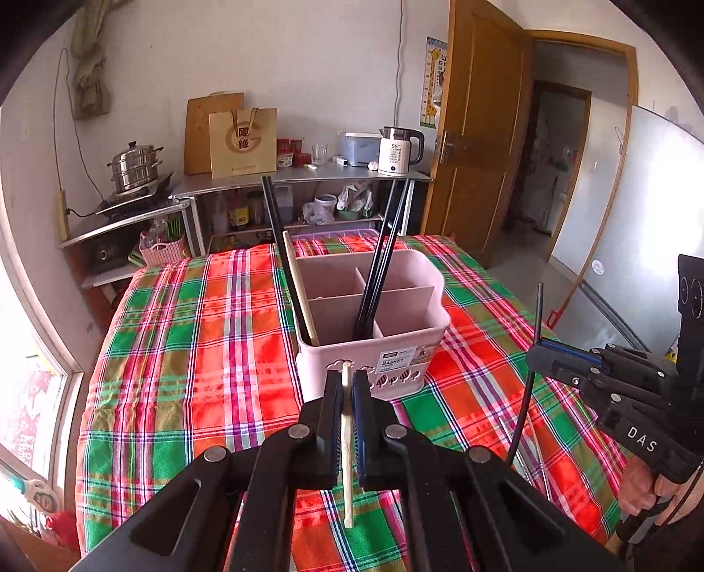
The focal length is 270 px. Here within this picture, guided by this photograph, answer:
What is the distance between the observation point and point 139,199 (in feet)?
2.600

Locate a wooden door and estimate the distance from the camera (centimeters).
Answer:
(479, 132), 112.4 centimeters

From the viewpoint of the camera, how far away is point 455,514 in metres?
0.046

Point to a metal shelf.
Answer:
(307,176)

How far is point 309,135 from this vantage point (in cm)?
127.2

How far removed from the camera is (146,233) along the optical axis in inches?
36.96

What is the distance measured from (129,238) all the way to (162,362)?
43.53 inches

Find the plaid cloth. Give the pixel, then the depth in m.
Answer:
[198,352], 0.330 m

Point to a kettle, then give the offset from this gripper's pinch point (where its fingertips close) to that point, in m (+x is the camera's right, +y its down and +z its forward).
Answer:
(398, 149), offset (0.226, -0.750, 0.928)

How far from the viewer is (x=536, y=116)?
1950 mm

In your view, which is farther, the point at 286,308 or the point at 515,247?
the point at 515,247

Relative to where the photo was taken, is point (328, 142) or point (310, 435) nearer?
point (310, 435)

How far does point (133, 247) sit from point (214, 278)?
96.1 centimetres

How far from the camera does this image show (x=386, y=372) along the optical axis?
0.270 m

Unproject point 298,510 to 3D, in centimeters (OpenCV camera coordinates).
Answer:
(-4.7, 19.0, 19.8)

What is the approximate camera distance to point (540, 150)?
2.346 metres

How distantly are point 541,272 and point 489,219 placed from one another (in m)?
1.083

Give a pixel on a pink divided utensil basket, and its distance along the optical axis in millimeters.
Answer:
(396, 347), 244 millimeters

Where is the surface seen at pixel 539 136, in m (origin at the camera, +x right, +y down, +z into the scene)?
(2.375, -2.141, 2.226)

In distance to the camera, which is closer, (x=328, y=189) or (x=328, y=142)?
(x=328, y=142)

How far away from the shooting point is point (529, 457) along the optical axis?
235 mm

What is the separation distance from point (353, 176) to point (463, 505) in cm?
122.1

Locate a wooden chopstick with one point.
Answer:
(346,444)
